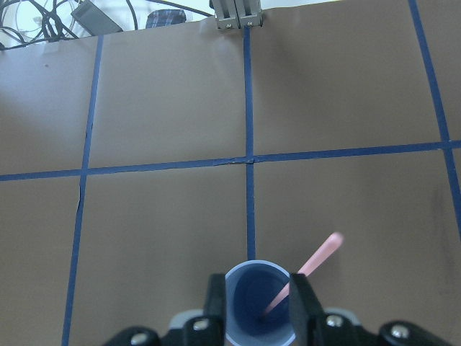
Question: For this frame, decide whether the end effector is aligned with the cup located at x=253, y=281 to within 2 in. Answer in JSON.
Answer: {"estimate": false}

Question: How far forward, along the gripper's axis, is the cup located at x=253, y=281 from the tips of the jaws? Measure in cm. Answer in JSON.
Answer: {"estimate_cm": 22.7}

